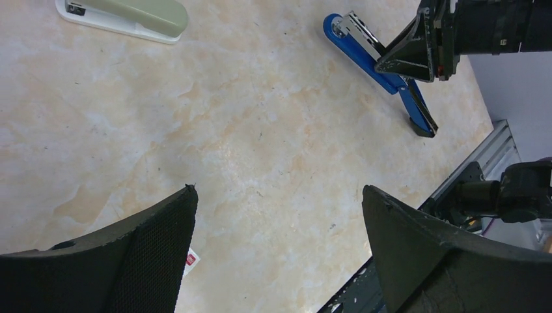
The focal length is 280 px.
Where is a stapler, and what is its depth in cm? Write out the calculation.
Location: (152, 19)
Endpoints: (74, 22), (187, 22)
Span in the image = 187 - 74 = 113 px
Physical span: about 10.0 cm
Depth = focal length * physical span / span in the image = 280 * 10.0 / 113 = 24.8 cm
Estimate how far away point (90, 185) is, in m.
0.248
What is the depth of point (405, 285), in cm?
9.9
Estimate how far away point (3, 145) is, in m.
0.222
